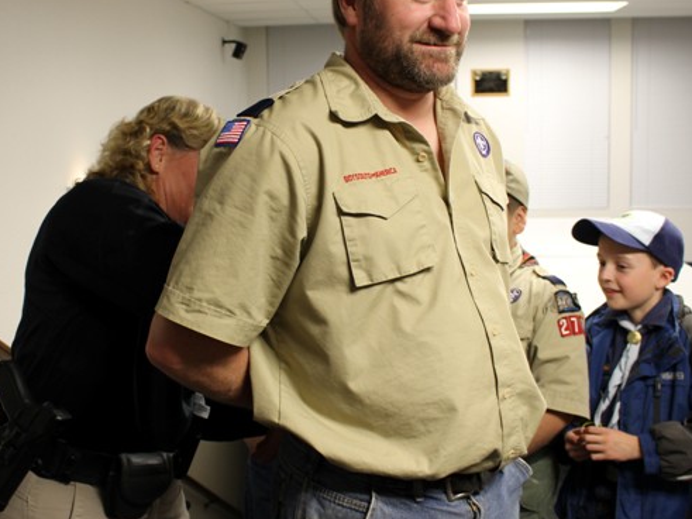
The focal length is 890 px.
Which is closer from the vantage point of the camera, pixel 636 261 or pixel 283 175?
pixel 283 175

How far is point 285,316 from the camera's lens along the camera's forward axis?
121 cm

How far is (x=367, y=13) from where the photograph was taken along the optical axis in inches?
49.5

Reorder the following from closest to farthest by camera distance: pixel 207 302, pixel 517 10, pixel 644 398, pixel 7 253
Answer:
pixel 207 302 < pixel 644 398 < pixel 7 253 < pixel 517 10

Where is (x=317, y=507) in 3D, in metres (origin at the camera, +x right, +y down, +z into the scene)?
(-0.04, 0.34, 1.24)

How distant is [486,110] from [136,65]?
14.6 feet

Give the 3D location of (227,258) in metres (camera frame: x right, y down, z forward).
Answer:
(-0.15, 0.00, 1.15)

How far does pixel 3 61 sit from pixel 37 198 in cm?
63

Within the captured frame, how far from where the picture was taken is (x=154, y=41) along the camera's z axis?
217 inches

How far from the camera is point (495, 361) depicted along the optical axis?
1269mm

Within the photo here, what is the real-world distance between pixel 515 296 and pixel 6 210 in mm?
2334

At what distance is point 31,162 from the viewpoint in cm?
370

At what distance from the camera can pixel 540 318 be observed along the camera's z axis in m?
1.89

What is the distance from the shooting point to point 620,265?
2130 mm

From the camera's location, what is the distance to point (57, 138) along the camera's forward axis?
3.95 m

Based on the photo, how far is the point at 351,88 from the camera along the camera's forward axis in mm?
1261

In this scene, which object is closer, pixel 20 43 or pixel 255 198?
pixel 255 198

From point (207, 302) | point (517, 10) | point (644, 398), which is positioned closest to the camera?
point (207, 302)

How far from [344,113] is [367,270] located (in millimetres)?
223

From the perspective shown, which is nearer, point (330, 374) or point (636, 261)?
point (330, 374)

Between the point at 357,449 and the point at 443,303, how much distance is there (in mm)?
229

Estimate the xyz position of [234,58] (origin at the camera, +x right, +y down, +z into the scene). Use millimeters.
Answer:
(-1011, -1824, 7940)

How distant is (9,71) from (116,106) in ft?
4.22
